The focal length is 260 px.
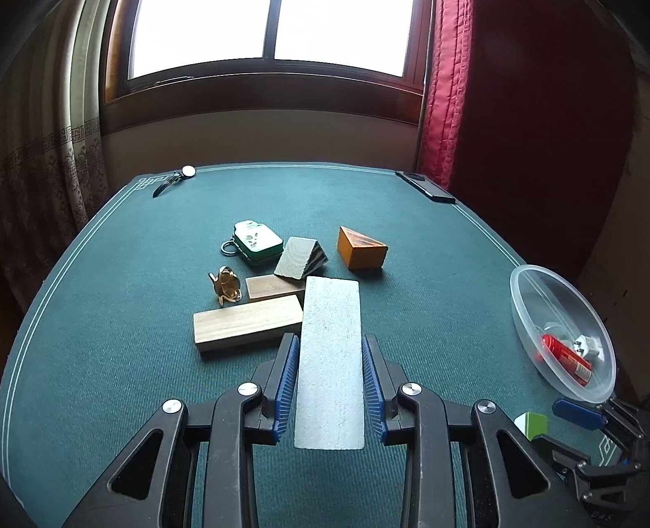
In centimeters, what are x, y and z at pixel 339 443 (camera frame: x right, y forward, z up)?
(0.6, 8.6, -7.3)

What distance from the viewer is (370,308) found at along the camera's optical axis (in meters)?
0.236

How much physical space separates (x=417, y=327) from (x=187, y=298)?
0.722 ft

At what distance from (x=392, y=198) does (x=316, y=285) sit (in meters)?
0.372

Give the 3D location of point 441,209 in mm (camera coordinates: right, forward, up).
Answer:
(231, 464, 110)

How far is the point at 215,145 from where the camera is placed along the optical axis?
641mm

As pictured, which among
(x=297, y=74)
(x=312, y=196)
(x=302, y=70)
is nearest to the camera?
(x=312, y=196)

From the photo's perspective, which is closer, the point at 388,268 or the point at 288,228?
the point at 388,268

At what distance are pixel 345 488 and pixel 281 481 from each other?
0.040 metres

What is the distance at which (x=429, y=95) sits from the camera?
0.576m

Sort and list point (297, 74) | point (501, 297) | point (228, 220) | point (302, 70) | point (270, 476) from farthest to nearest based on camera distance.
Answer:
point (302, 70) > point (297, 74) > point (228, 220) > point (501, 297) > point (270, 476)

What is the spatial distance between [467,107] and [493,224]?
37.5cm

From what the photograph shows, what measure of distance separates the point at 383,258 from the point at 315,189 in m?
0.221

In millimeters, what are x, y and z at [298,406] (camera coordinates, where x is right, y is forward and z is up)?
(-11, 96, -60)

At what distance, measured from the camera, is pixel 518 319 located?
0.219 meters

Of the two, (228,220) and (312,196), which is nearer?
(228,220)

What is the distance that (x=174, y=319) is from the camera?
0.197 metres

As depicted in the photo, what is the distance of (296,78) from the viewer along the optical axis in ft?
1.905

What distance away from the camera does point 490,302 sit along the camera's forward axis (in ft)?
0.858

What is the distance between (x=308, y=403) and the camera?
3.80 inches

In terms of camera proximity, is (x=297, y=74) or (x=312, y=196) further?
(x=297, y=74)

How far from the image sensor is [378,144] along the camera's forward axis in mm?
733

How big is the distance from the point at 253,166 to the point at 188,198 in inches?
7.44
